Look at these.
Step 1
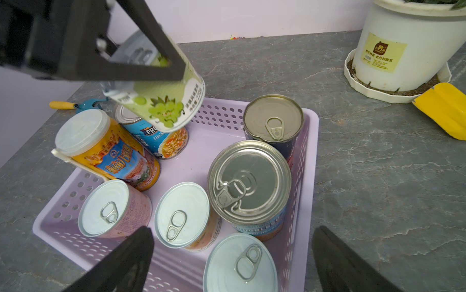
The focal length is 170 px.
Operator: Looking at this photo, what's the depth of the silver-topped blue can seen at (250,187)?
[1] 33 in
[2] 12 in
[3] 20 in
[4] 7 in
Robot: 4
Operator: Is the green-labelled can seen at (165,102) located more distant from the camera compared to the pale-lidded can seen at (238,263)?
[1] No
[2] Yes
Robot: 1
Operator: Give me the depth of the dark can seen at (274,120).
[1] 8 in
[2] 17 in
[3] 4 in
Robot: 1
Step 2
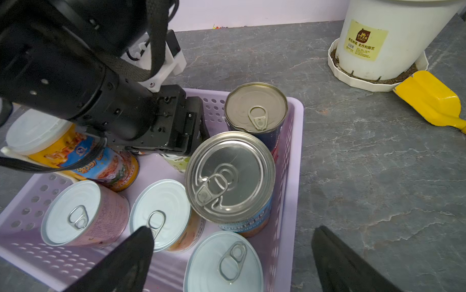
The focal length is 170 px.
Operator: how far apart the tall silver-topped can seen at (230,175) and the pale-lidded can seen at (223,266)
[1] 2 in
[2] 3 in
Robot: 2
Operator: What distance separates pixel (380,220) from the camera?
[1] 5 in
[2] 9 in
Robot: 2
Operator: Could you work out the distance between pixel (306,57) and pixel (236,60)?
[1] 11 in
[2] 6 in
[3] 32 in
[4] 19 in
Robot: 2
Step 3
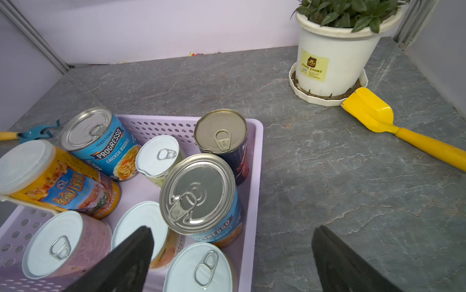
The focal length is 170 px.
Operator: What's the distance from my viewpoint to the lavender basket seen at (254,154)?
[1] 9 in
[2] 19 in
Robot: 1
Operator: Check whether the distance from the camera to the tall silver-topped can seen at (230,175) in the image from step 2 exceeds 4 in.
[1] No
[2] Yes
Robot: 2
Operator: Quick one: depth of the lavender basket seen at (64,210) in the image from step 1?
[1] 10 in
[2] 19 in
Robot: 1
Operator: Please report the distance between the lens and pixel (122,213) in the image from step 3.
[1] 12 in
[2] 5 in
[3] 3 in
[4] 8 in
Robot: 1
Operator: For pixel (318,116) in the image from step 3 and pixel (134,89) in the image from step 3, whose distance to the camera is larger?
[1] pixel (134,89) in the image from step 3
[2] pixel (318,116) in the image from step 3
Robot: 1
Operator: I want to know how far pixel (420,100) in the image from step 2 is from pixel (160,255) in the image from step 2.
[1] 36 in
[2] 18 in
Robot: 2
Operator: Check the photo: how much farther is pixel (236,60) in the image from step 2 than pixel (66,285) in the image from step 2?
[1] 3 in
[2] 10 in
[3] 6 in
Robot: 2
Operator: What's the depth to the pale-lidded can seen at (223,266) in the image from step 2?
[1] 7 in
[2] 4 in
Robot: 1
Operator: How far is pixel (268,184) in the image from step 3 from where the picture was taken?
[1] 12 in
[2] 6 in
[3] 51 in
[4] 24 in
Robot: 1
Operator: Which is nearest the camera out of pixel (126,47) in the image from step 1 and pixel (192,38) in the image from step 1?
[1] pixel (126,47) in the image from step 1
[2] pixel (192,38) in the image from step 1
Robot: 1
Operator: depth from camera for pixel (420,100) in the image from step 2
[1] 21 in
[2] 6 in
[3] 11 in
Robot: 3
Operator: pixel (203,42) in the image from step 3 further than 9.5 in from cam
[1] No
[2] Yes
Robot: 2
